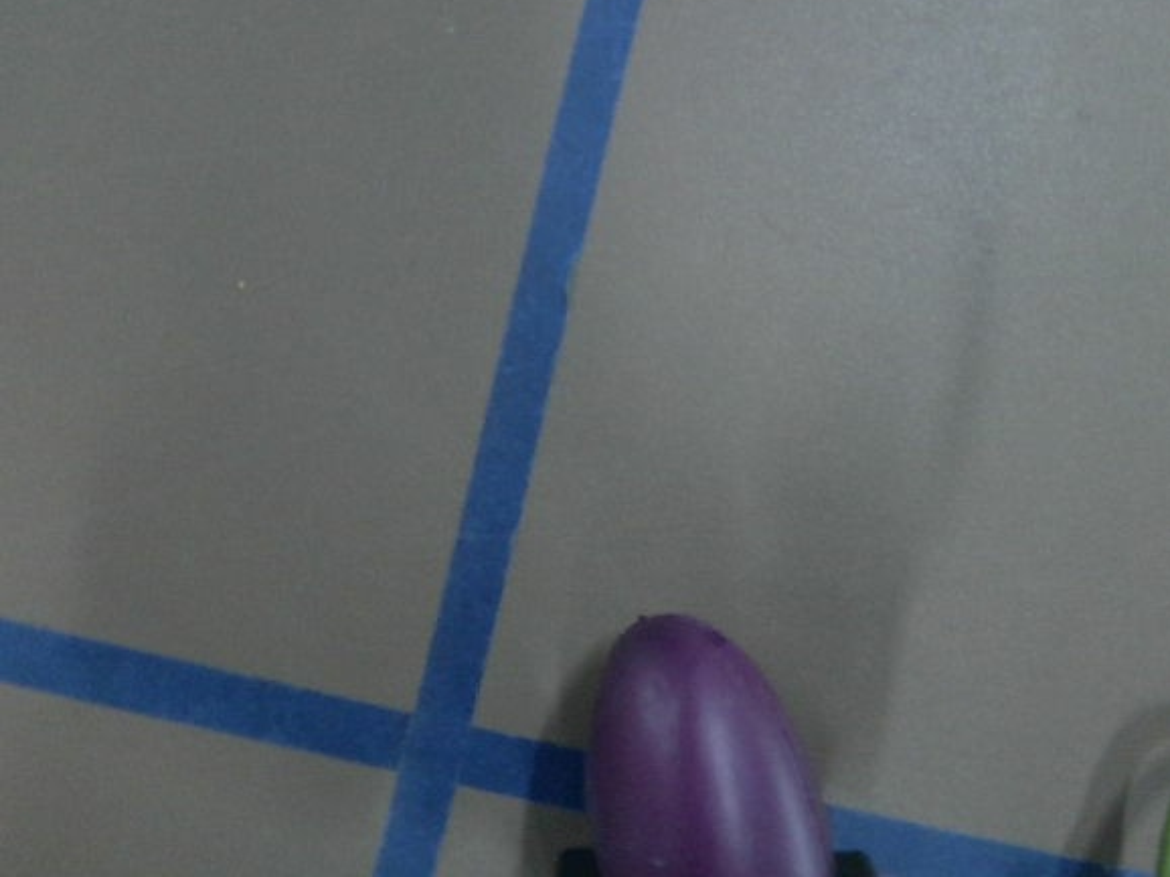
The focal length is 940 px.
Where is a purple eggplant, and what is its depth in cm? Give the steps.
Pixel: (699, 786)
Endpoints: (592, 746), (800, 746)
Apparent size = 800 - 592 = 208 px
True size: about 3.3 cm
Depth = focal length * true size / apparent size = 940 * 3.3 / 208 = 14.9 cm
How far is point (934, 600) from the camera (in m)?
0.169
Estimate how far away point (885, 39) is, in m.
0.177
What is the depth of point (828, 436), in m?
0.170
